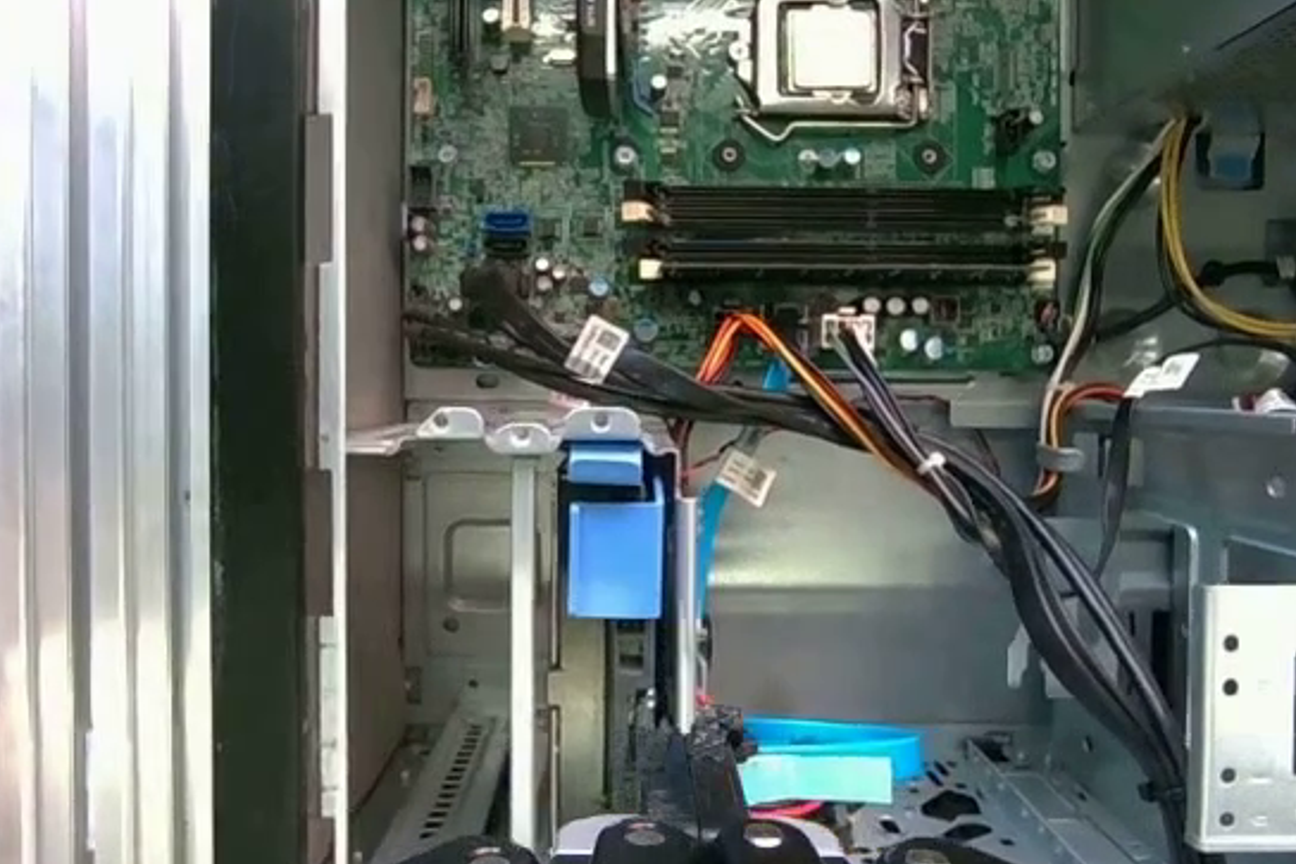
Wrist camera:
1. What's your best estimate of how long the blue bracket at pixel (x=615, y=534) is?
About 4.0 cm.
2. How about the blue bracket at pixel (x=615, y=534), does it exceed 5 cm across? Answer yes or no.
No.
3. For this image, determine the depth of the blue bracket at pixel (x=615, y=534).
About 21.4 cm.
